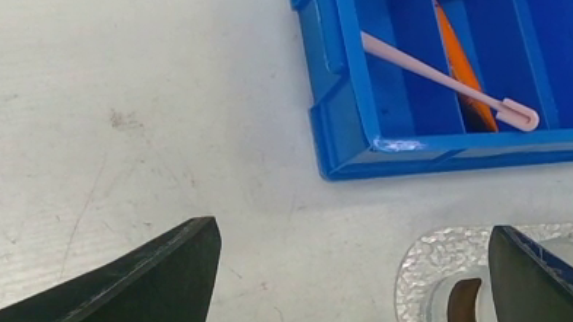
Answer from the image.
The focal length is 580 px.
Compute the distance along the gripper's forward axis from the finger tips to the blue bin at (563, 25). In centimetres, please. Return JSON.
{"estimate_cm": 35.2}
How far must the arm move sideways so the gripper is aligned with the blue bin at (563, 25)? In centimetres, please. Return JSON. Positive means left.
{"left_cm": -17.5}
